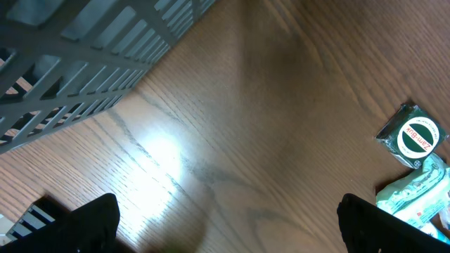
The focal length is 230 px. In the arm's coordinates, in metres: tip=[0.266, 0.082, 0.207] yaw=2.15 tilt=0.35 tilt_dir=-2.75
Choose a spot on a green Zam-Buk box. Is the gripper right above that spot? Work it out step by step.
Green Zam-Buk box: pixel (411, 134)
Going straight down, the gripper lands at: (215, 133)
Error right in the image: about 0.257 m
Error up in the image: about 0.003 m
Image right, in the arm's axes = (cos(yaw), sin(yaw)) = (cos(2.15), sin(2.15)) = (-0.547, 0.837)
Image up, in the arm's axes = (-sin(yaw), cos(yaw)) = (-0.837, -0.547)
Move = error right * image right + error up * image up = 0.257 * (-0.547, 0.837) + 0.003 * (-0.837, -0.547) = (-0.143, 0.213) m
Target = tip + move = (0.266, 0.082) + (-0.143, 0.213) = (0.123, 0.295) m
Distance to move = sqrt((-0.143)^2 + 0.213^2) = 0.257 m
Lined up (within 0.02 m)? 0.257 >= 0.02, so no
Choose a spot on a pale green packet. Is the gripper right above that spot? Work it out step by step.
Pale green packet: pixel (408, 188)
Going straight down, the gripper lands at: (215, 133)
Error right in the image: about 0.261 m
Error up in the image: about -0.071 m
Image right, in the arm's axes = (cos(yaw), sin(yaw)) = (cos(2.15), sin(2.15)) = (-0.547, 0.837)
Image up, in the arm's axes = (-sin(yaw), cos(yaw)) = (-0.837, -0.547)
Move = error right * image right + error up * image up = 0.261 * (-0.547, 0.837) + (-0.071) * (-0.837, -0.547) = (-0.083, 0.257) m
Target = tip + move = (0.266, 0.082) + (-0.083, 0.257) = (0.183, 0.339) m
Distance to move = sqrt((-0.083)^2 + 0.257^2) = 0.270 m
Lined up (within 0.02 m)? 0.270 >= 0.02, so no
